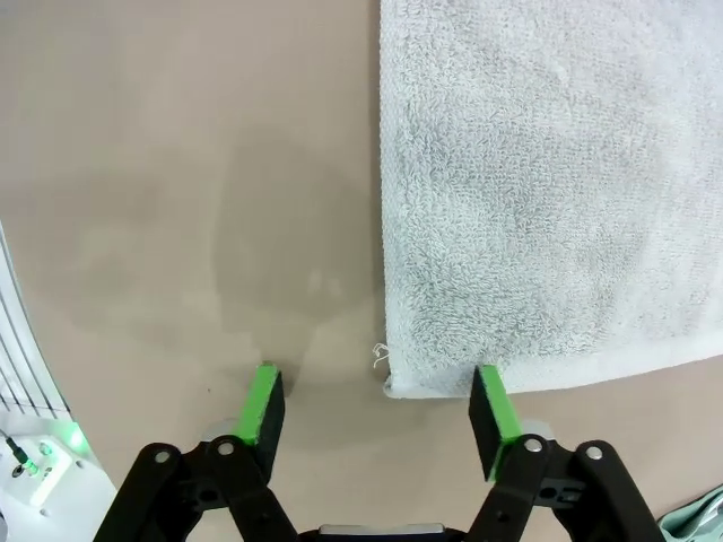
In this picture, how far from the camera is the spot at (149, 477)?
Answer: 8.2 cm
Does the gap between the lens and the towel near (554, 192) exceed 5.6 cm?
Answer: yes
what is distance of the spot at (634, 106) to the camera
Answer: 11.1 cm
